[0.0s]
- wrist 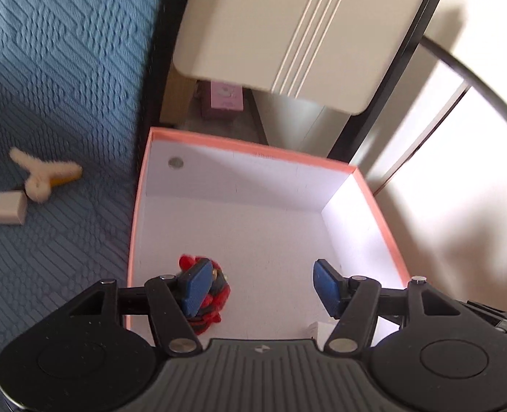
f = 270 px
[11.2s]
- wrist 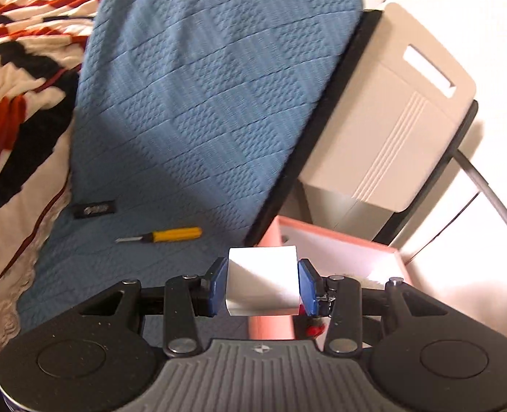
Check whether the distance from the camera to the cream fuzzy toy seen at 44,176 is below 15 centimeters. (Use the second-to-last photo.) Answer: No.
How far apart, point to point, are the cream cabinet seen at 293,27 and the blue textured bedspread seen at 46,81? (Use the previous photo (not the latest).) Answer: 30.3 centimeters.
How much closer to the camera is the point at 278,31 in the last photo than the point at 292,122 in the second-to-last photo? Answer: 60.8 centimeters.
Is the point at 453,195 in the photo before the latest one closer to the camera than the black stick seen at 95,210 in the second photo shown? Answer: Yes.
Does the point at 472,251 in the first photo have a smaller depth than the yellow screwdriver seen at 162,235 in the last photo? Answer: Yes.
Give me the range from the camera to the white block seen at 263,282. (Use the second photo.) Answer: 13.6 centimeters.
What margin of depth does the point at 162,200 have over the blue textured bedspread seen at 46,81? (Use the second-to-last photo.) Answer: 13.9 centimeters.
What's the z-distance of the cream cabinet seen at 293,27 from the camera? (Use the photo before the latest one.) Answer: 26.2 centimeters.
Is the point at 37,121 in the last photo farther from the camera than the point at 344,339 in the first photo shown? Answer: Yes.
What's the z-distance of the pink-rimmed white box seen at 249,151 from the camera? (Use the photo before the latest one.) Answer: 33.9 centimeters.
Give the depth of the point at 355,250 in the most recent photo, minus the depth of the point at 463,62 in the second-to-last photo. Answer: 19.2 centimeters.
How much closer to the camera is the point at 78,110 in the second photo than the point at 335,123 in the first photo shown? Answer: 34.7 centimeters.
